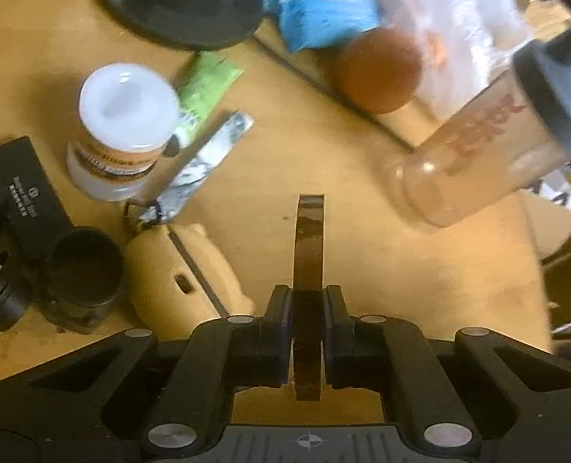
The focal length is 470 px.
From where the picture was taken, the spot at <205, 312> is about 22.6 centimetres away.
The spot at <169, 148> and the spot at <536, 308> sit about 40.3 centimetres from each other.
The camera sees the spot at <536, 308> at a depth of 44.7 centimetres.
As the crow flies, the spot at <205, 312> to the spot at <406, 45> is 29.9 centimetres.
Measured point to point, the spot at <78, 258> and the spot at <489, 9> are 42.5 centimetres apart.
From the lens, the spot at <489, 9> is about 39.5 centimetres away.
